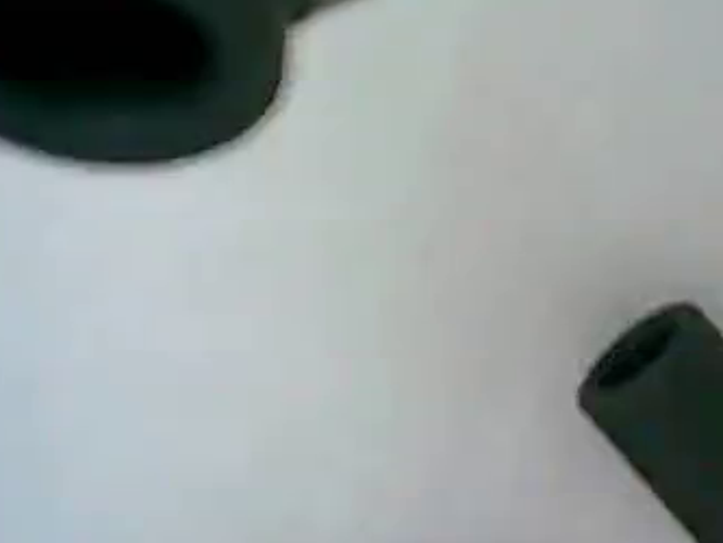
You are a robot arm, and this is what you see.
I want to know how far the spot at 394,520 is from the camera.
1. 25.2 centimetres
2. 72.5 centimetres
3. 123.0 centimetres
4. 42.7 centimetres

1

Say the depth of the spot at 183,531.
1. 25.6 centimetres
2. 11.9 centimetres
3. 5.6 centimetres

1

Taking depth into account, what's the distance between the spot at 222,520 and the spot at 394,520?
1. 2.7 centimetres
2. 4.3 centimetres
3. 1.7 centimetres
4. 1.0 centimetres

2

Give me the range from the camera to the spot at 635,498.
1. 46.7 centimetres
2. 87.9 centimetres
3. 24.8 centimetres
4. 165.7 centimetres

3

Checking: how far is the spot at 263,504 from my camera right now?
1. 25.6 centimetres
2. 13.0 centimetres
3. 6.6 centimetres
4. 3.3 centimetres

1

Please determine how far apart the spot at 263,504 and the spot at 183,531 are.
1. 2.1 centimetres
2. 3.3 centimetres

1

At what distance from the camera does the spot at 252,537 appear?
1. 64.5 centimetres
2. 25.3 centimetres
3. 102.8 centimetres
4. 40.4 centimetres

2

